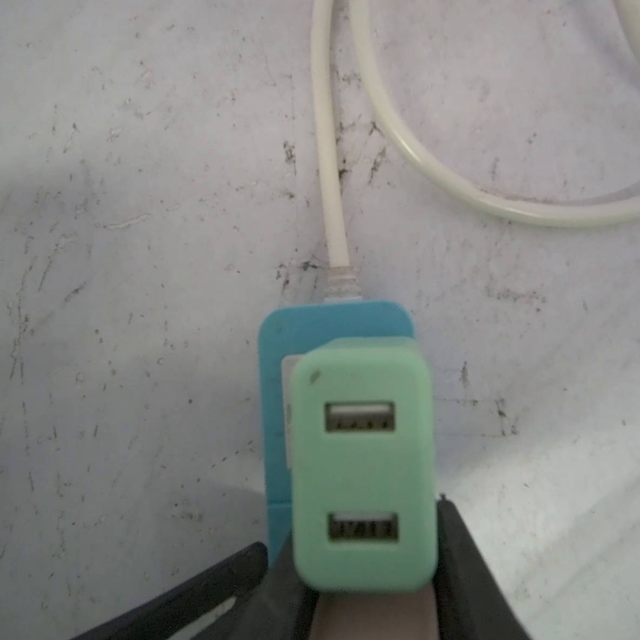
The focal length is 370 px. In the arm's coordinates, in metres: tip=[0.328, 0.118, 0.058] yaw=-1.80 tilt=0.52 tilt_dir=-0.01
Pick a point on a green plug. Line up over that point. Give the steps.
Green plug: at (364, 531)
Spot straight below the gripper: (369, 521)
Offset right in the image ≈ 0.003 m
Offset up in the image ≈ 0.014 m (measured parallel to the ground, though from here the point appears below the landing spot)
Image right, in the arm's axes = (cos(yaw), sin(yaw)) = (cos(-1.80), sin(-1.80)) = (-0.227, -0.974)
Image up, in the arm's axes = (-sin(yaw), cos(yaw)) = (0.974, -0.227)
Move = offset right · image right + offset up · image up = 0.003 · (-0.227, -0.974) + 0.014 · (0.974, -0.227) = (0.013, -0.006) m
Target = tip + move = (0.328, 0.118) + (0.013, -0.006) = (0.341, 0.112) m
Length of the move = √(0.013² + (-0.006)²) = 0.014 m
Lined up before moving (within 0.02 m)? 0.014 < 0.02, so yes
